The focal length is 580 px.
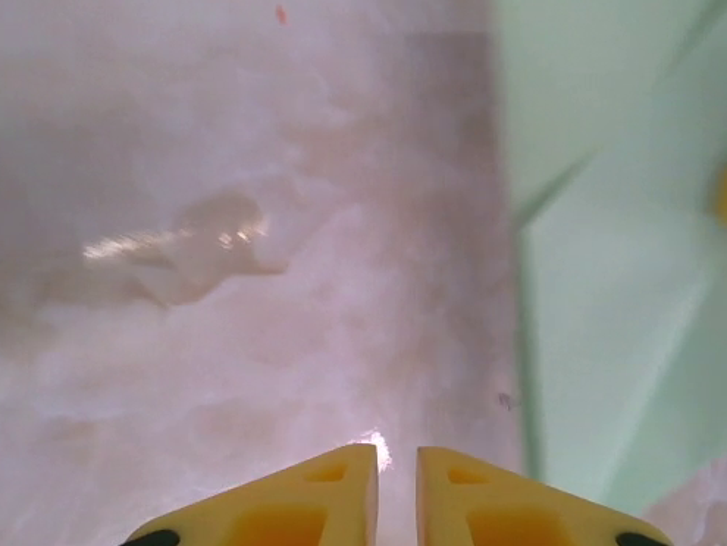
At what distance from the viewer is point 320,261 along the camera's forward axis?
0.18 metres

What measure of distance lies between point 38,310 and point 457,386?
134 millimetres

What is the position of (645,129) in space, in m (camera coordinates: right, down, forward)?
(0.069, -0.035, 0.137)

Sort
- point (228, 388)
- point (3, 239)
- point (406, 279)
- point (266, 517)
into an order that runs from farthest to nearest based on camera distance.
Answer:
point (406, 279) → point (228, 388) → point (3, 239) → point (266, 517)

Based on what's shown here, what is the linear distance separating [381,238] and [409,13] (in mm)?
77

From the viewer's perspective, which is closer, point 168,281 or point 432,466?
point 432,466

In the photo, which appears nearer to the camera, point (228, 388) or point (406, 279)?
point (228, 388)

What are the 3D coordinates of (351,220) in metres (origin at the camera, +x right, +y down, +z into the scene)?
(-0.004, -0.017, 0.185)

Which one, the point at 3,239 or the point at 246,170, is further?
the point at 246,170

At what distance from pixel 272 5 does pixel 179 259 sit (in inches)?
3.10

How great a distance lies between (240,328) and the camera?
0.17 meters

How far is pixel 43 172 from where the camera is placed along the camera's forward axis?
0.14 meters

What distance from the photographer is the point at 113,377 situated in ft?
0.50

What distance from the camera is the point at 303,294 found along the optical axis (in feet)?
0.58

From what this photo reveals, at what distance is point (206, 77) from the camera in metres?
0.16

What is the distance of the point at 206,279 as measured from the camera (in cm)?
16.3

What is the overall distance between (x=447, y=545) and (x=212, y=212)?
4.80 inches

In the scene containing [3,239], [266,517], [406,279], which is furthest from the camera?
[406,279]

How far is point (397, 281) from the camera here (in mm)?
194

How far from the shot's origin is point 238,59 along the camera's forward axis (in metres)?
0.17

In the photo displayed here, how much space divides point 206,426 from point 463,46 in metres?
0.15

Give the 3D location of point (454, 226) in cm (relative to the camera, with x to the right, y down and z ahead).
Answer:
(3.3, -1.7, 20.5)

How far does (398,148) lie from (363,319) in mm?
58
